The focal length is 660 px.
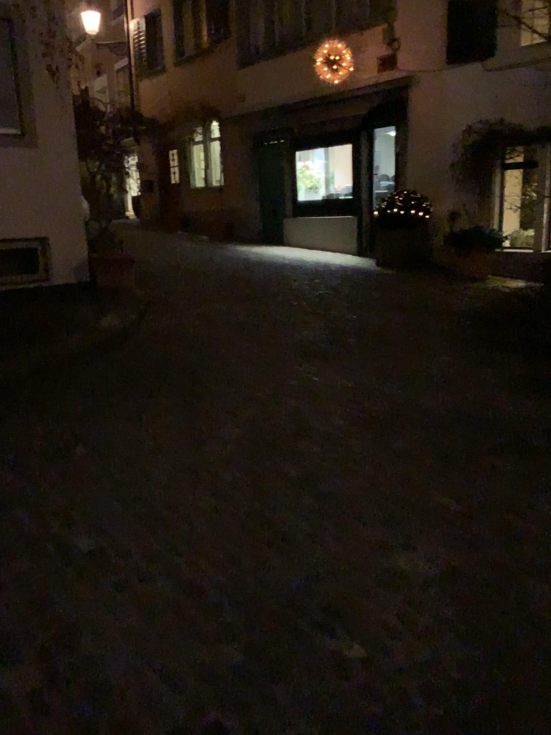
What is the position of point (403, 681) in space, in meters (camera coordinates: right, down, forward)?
(0.36, 0.88, 1.86)

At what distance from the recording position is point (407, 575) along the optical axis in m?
2.37

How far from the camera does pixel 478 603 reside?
222 centimetres

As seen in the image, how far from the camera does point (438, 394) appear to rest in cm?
443

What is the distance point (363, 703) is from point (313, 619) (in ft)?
1.22

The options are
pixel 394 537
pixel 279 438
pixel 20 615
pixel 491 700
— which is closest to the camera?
pixel 491 700

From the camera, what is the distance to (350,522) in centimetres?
275

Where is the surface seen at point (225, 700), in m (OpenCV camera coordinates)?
(-0.13, 0.89, 1.79)

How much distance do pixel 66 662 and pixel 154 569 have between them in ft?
1.71

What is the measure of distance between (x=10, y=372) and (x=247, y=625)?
3.44 metres

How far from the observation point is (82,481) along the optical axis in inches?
124

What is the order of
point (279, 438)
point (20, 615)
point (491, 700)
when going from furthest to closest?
1. point (279, 438)
2. point (20, 615)
3. point (491, 700)

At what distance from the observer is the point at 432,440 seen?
363 cm

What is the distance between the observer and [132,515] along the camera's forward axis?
2816mm

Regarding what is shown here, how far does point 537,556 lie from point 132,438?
216cm

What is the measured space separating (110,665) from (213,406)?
2357mm

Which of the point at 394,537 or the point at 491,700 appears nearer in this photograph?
the point at 491,700

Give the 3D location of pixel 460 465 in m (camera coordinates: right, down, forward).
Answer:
(0.92, 0.49, 3.31)

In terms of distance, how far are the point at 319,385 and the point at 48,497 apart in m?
2.15

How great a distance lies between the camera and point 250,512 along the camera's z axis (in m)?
2.83

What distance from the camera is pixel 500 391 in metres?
4.51

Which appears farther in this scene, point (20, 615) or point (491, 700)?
point (20, 615)
